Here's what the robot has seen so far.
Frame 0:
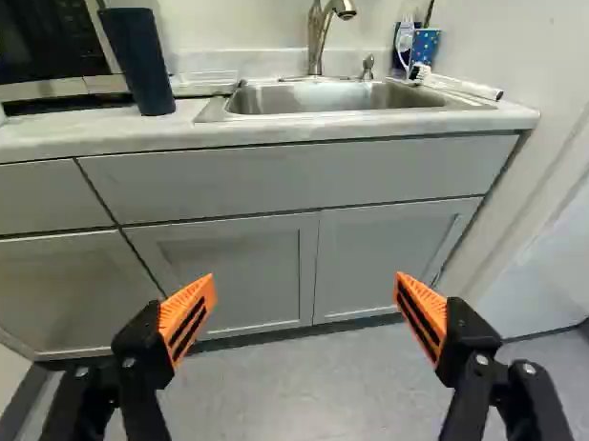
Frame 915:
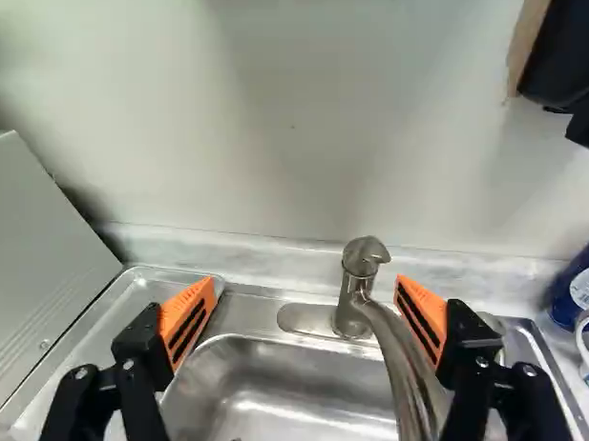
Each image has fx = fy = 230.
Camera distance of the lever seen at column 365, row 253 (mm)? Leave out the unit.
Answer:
266
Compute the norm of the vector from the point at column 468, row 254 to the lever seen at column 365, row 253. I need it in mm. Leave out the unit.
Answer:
235
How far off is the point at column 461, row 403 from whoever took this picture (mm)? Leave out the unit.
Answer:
82
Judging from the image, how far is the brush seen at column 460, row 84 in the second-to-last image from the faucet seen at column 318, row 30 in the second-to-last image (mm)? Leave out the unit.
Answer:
448
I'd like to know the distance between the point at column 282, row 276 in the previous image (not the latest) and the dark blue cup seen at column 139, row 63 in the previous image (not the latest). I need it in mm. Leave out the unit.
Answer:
571
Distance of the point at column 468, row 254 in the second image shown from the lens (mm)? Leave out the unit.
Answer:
370
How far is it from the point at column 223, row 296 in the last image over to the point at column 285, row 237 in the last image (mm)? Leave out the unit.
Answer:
173
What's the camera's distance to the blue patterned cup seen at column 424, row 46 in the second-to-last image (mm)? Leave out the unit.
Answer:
747
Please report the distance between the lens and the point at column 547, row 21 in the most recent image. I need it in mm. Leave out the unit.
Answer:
190
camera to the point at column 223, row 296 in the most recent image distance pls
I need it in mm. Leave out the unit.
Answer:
455
